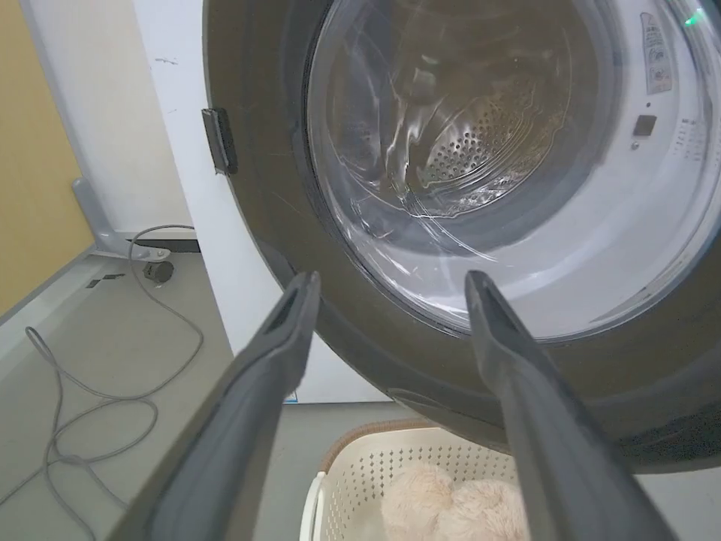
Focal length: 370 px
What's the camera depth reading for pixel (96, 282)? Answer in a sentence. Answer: The camera is 103.2 centimetres from pixel (96, 282).
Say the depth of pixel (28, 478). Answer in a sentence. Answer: The camera is 59.5 centimetres from pixel (28, 478).
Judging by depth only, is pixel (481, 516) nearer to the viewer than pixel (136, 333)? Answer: Yes.
